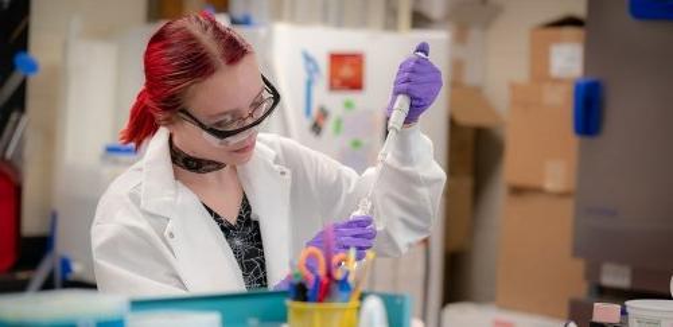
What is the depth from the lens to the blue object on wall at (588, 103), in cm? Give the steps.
Opposite edges: (588, 77), (588, 137)
True span across the line of sight ≈ 20.4 cm
Span in pixels = 137 - 77 = 60 px
Focal length ≈ 1160 px
Distance = focal length × true span / span in pixels = 1160 × 20.4 / 60 = 394.4 cm
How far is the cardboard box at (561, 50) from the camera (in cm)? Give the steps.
Opposite edges: (530, 53), (583, 53)
True span across the line of sight ≈ 21.0 cm
Span in pixels = 583 - 530 = 53 px
Distance = focal length × true span / span in pixels = 1160 × 21.0 / 53 = 459.6 cm
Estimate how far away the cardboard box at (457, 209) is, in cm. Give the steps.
Opposite edges: (459, 176), (458, 251)
True span across the line of sight ≈ 34.0 cm
Span in pixels = √((459 - 458)² + (251 - 176)²) = 75 px
Distance = focal length × true span / span in pixels = 1160 × 34.0 / 75 = 525.9 cm
